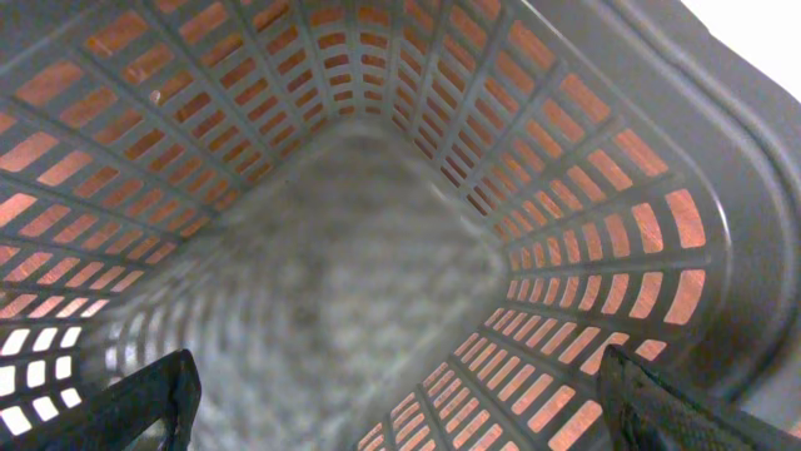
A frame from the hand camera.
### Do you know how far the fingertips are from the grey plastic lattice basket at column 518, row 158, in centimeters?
20cm

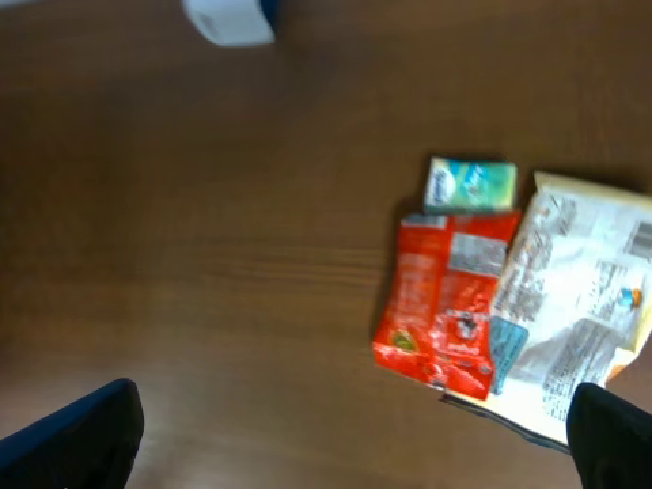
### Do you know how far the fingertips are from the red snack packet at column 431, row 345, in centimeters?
30cm

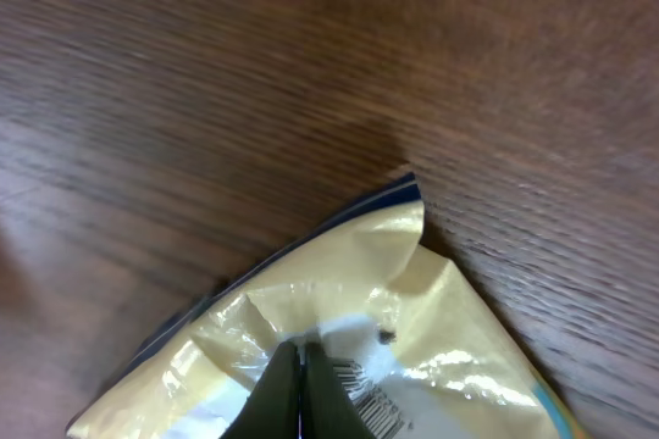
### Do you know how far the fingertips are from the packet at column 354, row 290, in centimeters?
2cm

